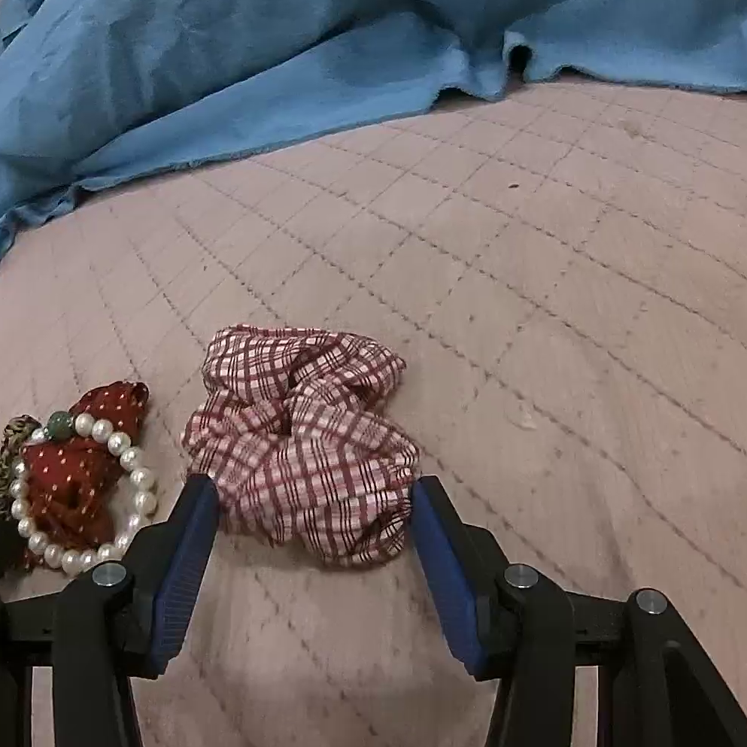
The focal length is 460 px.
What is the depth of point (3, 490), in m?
0.165
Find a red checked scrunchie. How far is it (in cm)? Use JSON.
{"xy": [305, 447], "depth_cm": 12.4}
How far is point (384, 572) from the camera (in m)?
0.124
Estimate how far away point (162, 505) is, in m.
0.166
